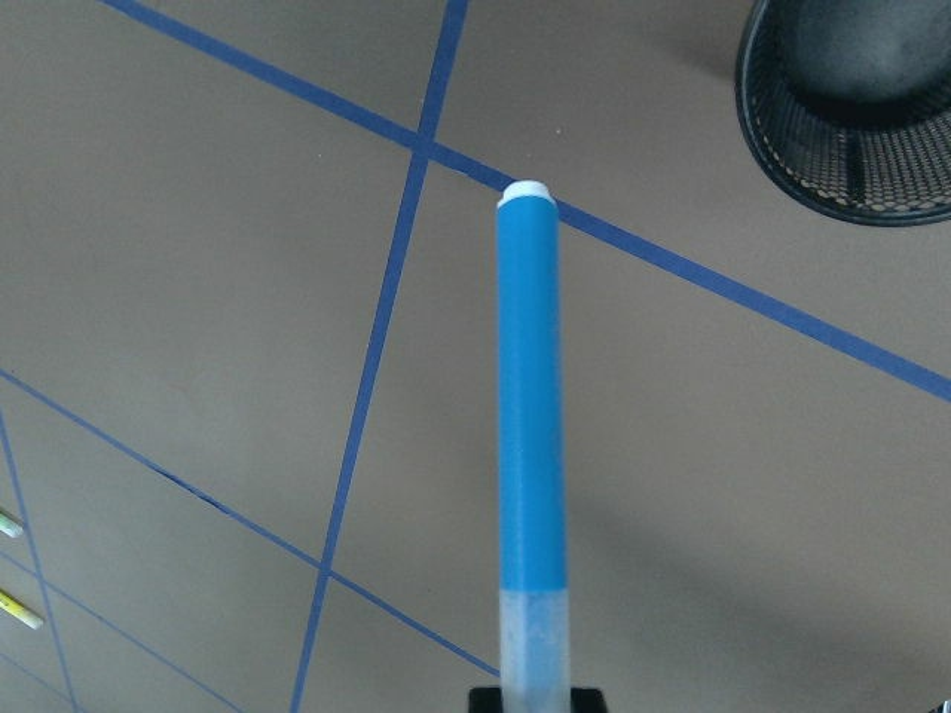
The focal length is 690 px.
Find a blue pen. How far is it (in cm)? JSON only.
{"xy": [532, 597], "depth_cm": 14.6}
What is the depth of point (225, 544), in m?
0.67
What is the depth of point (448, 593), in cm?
56.1
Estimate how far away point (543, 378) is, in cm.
15.5
